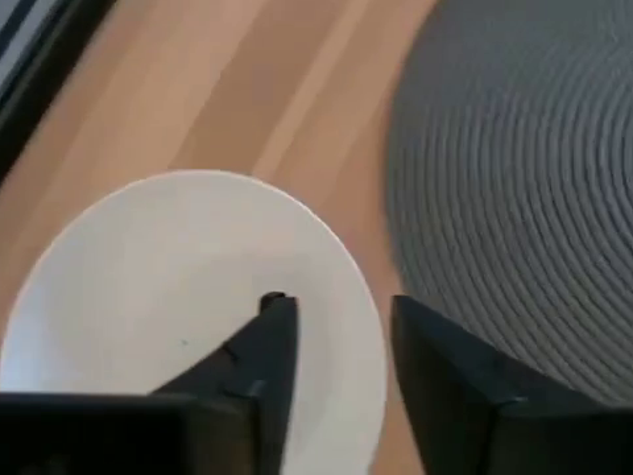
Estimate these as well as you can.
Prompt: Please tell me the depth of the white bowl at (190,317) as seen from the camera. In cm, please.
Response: From the lens, the white bowl at (190,317) is about 19.5 cm away.

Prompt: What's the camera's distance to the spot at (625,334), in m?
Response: The range from the camera to the spot at (625,334) is 0.195 m.

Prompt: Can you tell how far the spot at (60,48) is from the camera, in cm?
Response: The camera is separated from the spot at (60,48) by 24.6 cm.

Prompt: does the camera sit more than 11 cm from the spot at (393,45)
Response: yes

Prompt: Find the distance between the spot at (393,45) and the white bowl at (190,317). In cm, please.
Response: The Euclidean distance from the spot at (393,45) to the white bowl at (190,317) measures 18.3 cm.

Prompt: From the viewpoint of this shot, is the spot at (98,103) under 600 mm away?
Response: yes

